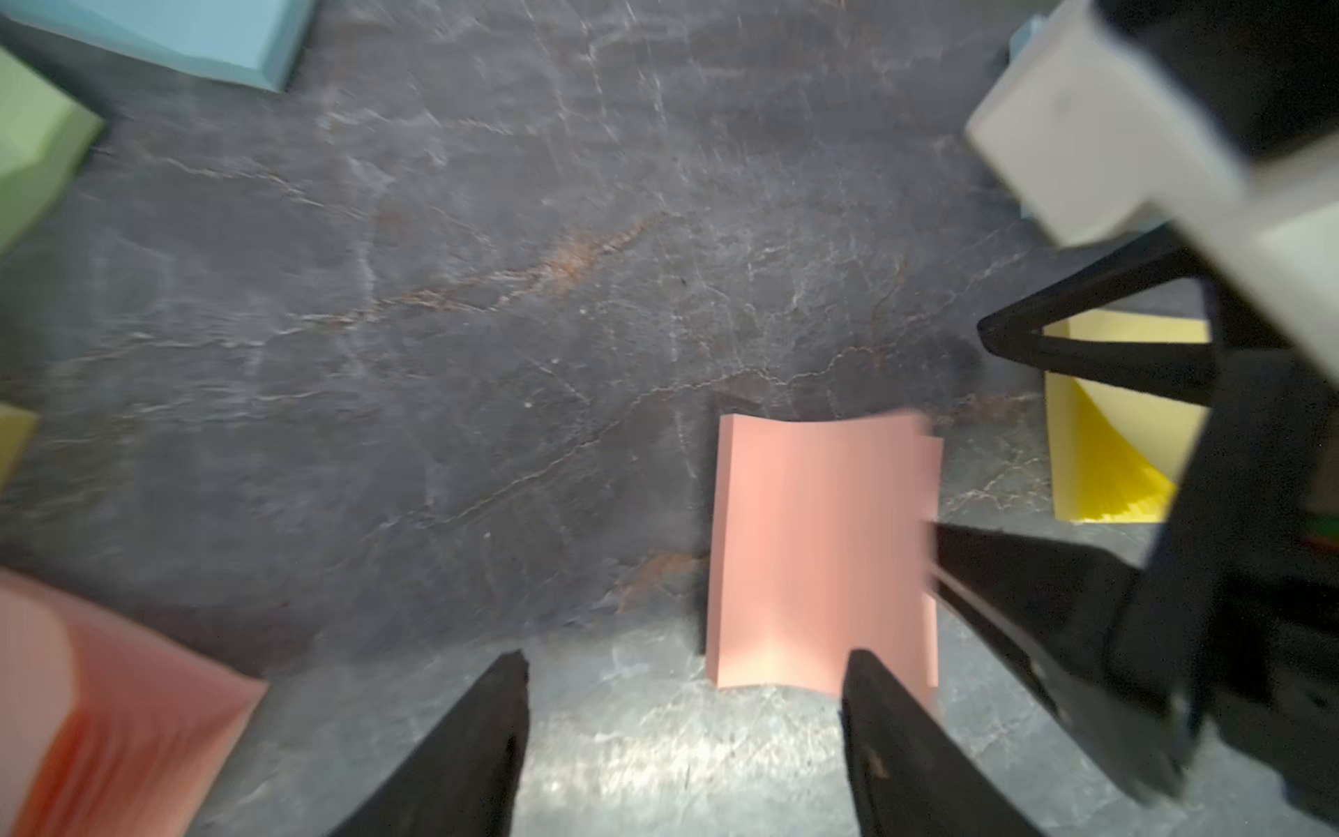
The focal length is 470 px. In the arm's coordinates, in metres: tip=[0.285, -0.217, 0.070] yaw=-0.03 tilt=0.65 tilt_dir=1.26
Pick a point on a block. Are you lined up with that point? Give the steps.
Block: pixel (234, 42)
Where the gripper would land if lowered vertically: (639, 609)
Gap right in the image: about -0.123 m
Gap up in the image: about 0.156 m
Image right, in the arm's axes = (cos(yaw), sin(yaw)) = (cos(-0.03), sin(-0.03)) = (1.000, -0.030)
Image up, in the arm's axes = (-sin(yaw), cos(yaw)) = (0.030, 1.000)
Move = gap right * image right + gap up * image up = -0.123 * (1.000, -0.030) + 0.156 * (0.030, 1.000) = (-0.118, 0.160) m
Goal = tip + move = (0.285, -0.217) + (-0.118, 0.160) = (0.167, -0.057) m
Length of the move = sqrt((-0.118)^2 + 0.160^2) = 0.199 m
Lined up (within 0.02 m)? 0.199 >= 0.02, so no
